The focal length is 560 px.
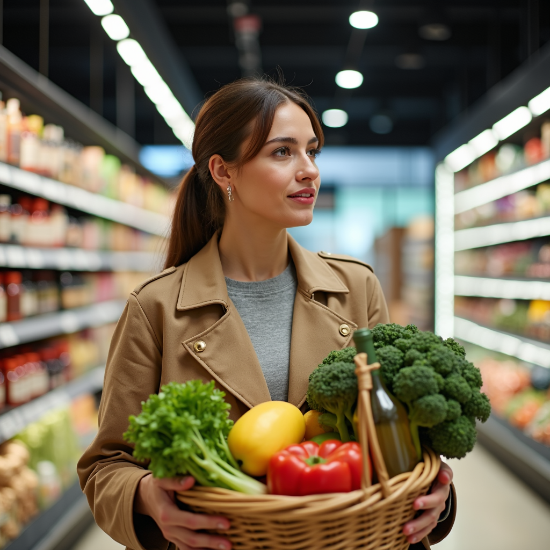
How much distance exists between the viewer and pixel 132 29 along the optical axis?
4.09 meters

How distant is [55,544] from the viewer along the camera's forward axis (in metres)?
3.10

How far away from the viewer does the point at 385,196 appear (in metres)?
12.8

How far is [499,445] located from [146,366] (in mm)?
4299

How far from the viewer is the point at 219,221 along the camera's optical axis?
6.03 ft

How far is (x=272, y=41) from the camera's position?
24.7 feet

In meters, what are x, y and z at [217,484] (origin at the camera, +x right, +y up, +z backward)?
(-0.11, -0.40, -1.06)

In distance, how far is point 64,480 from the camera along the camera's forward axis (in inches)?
144

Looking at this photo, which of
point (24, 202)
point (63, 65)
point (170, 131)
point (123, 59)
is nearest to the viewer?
point (24, 202)

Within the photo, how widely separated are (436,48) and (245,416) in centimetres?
809

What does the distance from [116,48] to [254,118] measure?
346cm

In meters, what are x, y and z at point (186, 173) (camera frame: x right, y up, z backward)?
(-0.30, 0.34, -1.91)

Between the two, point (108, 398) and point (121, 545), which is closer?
point (108, 398)

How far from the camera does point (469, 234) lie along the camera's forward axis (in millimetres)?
6988

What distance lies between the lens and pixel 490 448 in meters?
5.16

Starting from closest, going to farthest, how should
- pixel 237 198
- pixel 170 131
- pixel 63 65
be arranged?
pixel 237 198
pixel 63 65
pixel 170 131

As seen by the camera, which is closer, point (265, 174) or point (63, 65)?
point (265, 174)

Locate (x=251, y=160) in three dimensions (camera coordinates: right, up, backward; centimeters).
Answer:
(-7, 32, -158)

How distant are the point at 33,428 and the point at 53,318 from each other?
2.21 feet

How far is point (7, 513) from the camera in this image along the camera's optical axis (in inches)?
110

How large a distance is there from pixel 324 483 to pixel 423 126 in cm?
1232

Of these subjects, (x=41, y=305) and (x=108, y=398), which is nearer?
(x=108, y=398)

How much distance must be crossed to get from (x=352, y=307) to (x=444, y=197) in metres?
6.74
